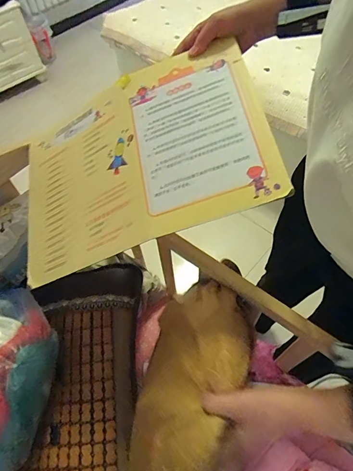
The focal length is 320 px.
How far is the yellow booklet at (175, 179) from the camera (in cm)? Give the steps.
Edges: (27, 264), (286, 168)
Actual span ≈ 41.6 cm
Span in pixels = sqrt((286 - 27)^2 + (264 - 168)^2) = 276 px
Distance from the camera = focal length * actual span / span in pixels = 320 * 41.6 / 276 = 48.2 cm
